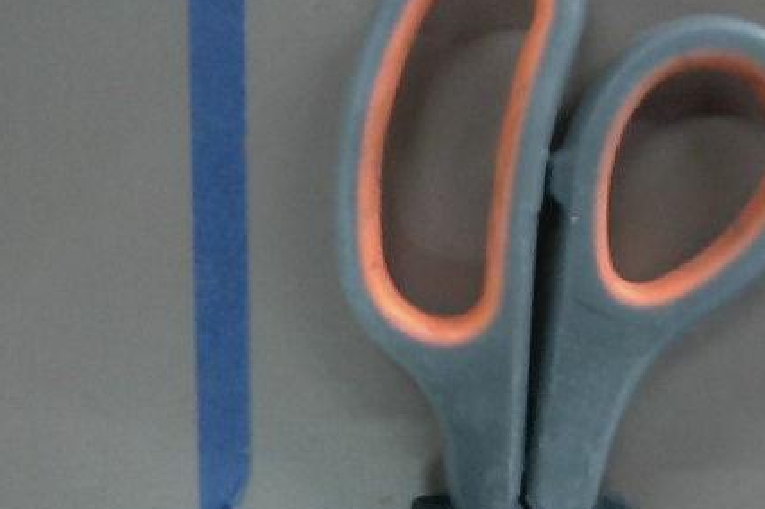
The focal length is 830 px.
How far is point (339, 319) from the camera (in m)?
0.152
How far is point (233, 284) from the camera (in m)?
0.152
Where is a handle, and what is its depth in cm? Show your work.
Position in the image: (466, 357)
Edge pixels: (338, 210), (534, 237)
Size in pixels = sqrt((534 - 338)^2 + (237 - 210)^2) = 198 px
Physical size: about 3.4 cm
Distance = focal length * physical size / size in pixels = 830 * 3.4 / 198 = 14.3 cm
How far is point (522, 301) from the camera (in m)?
0.136
